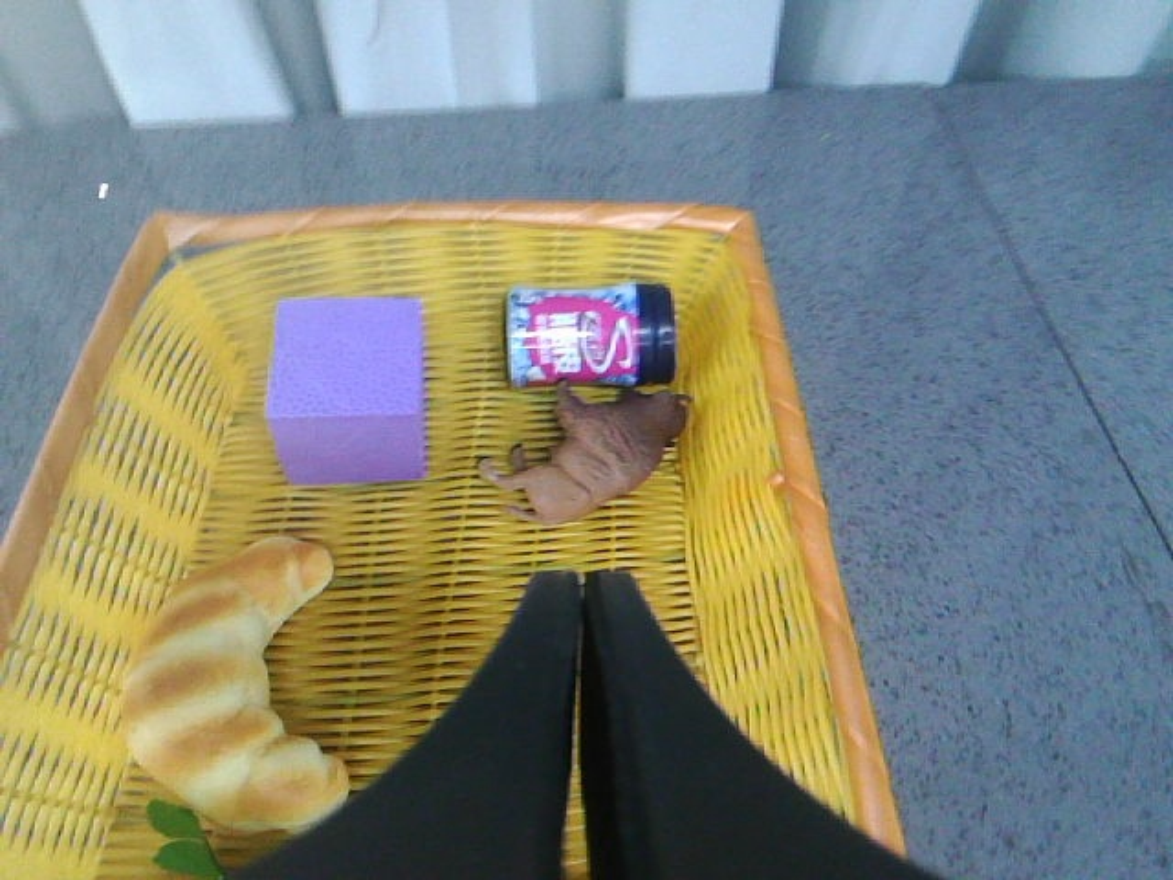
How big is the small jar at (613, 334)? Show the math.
True size ≈ 7.7 cm
Edges: (506, 334), (675, 334)
Size in the image = 675 - 506 = 169 px
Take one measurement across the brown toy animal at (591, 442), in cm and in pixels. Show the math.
True size ≈ 7.8 cm
Edges: (517, 514), (643, 394)
Size in the image = √((643 - 517)² + (514 - 394)²) = 174 px
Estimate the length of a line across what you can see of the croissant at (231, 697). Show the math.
True size ≈ 9.7 cm
Edges: (222, 563), (241, 830)
Size in the image = √((241 - 222)² + (830 - 563)²) = 268 px
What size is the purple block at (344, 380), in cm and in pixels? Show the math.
True size ≈ 8.0 cm
Edges: (342, 299), (347, 482)
Size in the image = √((347 - 342)² + (482 - 299)²) = 183 px
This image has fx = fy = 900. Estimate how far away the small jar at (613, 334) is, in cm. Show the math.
Depth = focal length · true size / size in the image = 900 · 7.7 / 169 = 41.0 cm
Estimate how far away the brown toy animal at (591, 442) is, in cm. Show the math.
Depth = focal length · true size / size in the image = 900 · 7.8 / 174 = 40.3 cm
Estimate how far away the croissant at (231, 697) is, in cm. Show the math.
Depth = focal length · true size / size in the image = 900 · 9.7 / 268 = 32.6 cm
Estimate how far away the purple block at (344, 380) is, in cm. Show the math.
Depth = focal length · true size / size in the image = 900 · 8.0 / 183 = 39.3 cm
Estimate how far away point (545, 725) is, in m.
0.077
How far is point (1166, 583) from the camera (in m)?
0.394
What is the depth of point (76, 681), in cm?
32.1
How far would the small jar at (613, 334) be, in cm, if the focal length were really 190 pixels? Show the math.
Depth = focal length · true size / size in the image = 190 · 7.7 / 169 = 8.7 cm
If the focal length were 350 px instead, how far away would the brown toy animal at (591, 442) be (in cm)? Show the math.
Depth = focal length · true size / size in the image = 350 · 7.8 / 174 = 15.7 cm
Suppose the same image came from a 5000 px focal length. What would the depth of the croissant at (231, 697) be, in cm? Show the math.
Depth = focal length · true size / size in the image = 5000 · 9.7 / 268 = 181.0 cm
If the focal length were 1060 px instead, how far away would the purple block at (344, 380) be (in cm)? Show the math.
Depth = focal length · true size / size in the image = 1060 · 8.0 / 183 = 46.3 cm
